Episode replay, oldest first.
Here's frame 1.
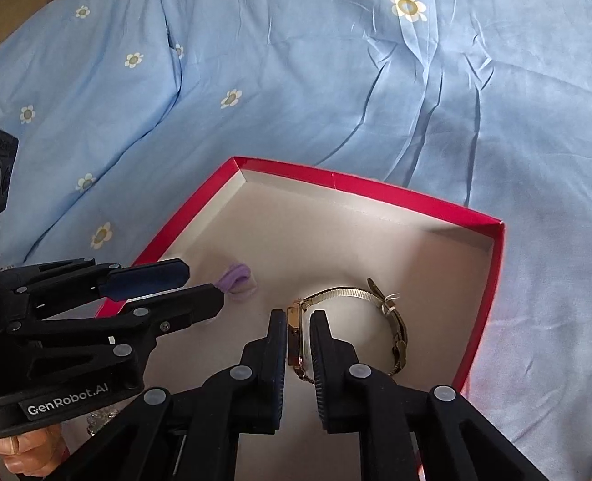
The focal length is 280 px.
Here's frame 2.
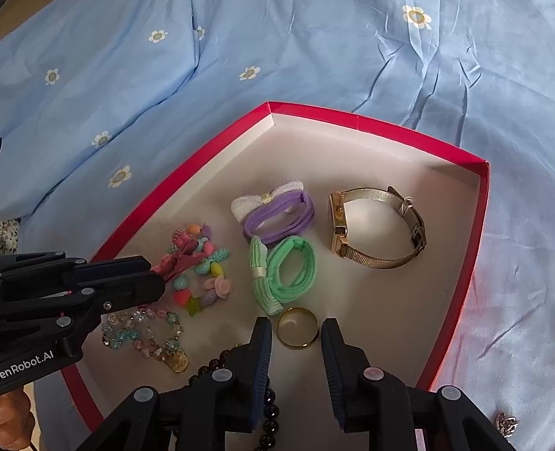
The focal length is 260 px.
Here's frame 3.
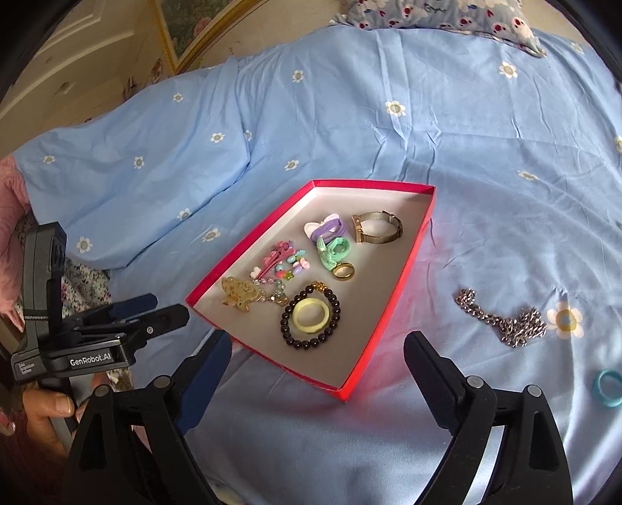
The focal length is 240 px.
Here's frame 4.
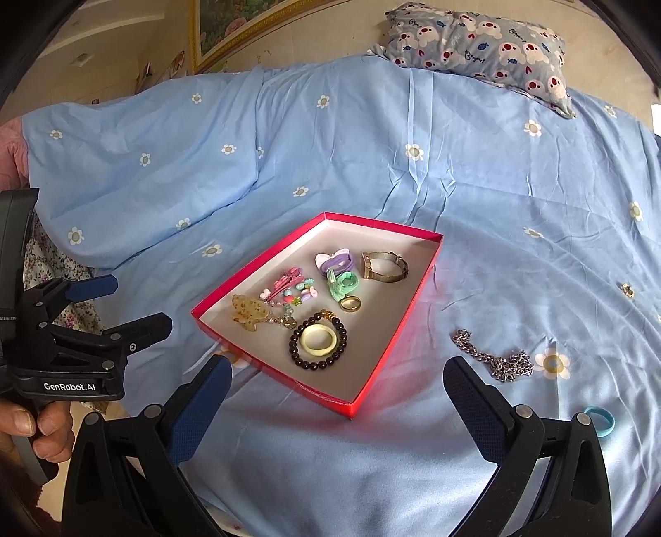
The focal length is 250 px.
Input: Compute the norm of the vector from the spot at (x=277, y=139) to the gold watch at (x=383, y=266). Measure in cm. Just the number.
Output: 66.2
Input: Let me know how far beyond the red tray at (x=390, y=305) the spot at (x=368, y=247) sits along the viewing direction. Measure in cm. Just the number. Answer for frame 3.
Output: 9.4
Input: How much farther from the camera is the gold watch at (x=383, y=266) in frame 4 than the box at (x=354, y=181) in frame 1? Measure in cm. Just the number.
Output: 16.5
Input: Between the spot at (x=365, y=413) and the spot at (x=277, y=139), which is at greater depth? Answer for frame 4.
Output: spot at (x=277, y=139)
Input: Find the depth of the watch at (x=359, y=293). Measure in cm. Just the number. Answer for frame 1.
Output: 14.9
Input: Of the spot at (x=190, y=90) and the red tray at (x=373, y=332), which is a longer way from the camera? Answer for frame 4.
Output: spot at (x=190, y=90)
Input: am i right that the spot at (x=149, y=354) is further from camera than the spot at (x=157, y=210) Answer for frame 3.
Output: No.
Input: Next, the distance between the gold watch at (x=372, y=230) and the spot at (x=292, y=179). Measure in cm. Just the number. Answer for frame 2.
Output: 7.7
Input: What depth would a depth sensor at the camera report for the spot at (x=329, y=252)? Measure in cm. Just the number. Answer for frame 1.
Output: 17.6
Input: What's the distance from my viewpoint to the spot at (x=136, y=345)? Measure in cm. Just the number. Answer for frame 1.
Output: 8.8
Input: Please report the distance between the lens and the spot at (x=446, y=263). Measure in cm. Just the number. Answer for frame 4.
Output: 34.5
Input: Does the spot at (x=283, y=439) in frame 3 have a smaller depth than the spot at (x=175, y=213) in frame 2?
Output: Yes.
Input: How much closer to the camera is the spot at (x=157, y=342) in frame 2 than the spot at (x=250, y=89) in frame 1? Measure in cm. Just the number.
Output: 28.9
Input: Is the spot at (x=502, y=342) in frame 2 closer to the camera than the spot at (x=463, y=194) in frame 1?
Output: Yes.
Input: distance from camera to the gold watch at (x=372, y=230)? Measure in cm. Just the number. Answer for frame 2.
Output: 15.6
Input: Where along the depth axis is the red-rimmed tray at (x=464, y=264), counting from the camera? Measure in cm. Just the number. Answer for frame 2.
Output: 11.3
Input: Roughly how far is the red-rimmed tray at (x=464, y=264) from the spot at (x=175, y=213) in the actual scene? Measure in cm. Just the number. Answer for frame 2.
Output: 21.0
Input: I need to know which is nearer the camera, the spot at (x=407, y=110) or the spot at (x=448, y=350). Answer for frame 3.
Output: spot at (x=448, y=350)
